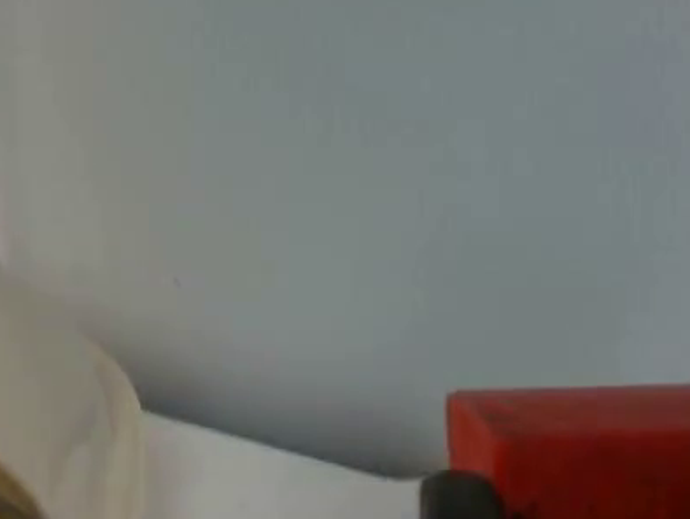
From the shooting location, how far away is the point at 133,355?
617 mm

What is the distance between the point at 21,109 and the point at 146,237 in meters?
0.09

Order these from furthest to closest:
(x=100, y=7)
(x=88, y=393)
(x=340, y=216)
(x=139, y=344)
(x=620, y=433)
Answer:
1. (x=139, y=344)
2. (x=340, y=216)
3. (x=100, y=7)
4. (x=88, y=393)
5. (x=620, y=433)

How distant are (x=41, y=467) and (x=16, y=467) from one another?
0.65 inches

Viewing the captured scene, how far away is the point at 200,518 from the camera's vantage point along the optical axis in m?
0.56

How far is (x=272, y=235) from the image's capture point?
0.52 meters

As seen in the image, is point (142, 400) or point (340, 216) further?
point (142, 400)

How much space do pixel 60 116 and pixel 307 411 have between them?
223 mm

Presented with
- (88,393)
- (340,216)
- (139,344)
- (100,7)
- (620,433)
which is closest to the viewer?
(620,433)

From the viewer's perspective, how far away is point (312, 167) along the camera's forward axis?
0.48m

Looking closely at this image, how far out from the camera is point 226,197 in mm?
507

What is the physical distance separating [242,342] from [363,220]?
0.418 ft

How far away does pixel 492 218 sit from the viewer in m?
0.47

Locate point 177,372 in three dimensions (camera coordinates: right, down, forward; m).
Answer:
(-0.097, 0.066, 0.619)

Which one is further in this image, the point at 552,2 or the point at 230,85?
the point at 230,85

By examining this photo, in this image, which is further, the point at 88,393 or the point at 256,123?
the point at 256,123

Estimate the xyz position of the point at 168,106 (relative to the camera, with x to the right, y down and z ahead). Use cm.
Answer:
(-7.9, -6.9, 47.5)

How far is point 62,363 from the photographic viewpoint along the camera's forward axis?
1.189 ft

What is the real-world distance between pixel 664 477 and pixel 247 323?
46.7 centimetres

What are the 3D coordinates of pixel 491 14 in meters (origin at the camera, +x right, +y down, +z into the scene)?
(0.054, -0.091, 0.401)

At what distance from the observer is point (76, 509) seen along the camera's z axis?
35.6 cm

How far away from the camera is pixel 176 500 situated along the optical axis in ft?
1.85

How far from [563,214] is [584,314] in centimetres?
6.3
